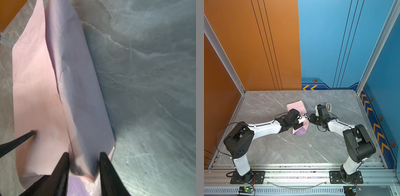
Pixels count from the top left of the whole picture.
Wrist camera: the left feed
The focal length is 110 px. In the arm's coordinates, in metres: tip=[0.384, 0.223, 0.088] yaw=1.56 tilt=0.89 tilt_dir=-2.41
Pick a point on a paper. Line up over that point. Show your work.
Paper: at (80, 95)
Where the gripper would land: (83, 157)
Offset right in the picture ≈ -0.010 m
Offset up in the picture ≈ 0.053 m
Picture right, in the arm's axes = (cos(yaw), sin(yaw)) = (cos(1.56), sin(1.56)) = (0.011, 1.000)
Picture up, in the arm's axes = (-sin(yaw), cos(yaw)) = (-1.000, 0.011)
Move = offset right × picture right + offset up × picture up = -0.010 × (0.011, 1.000) + 0.053 × (-1.000, 0.011) = (-0.053, -0.009) m
Target = tip + move = (0.384, 0.223) + (-0.053, -0.009) = (0.331, 0.214) m
Length of the move = √((-0.053)² + (-0.009)²) = 0.054 m
Lined up before moving (within 0.02 m)? 0.054 ≥ 0.02, so no
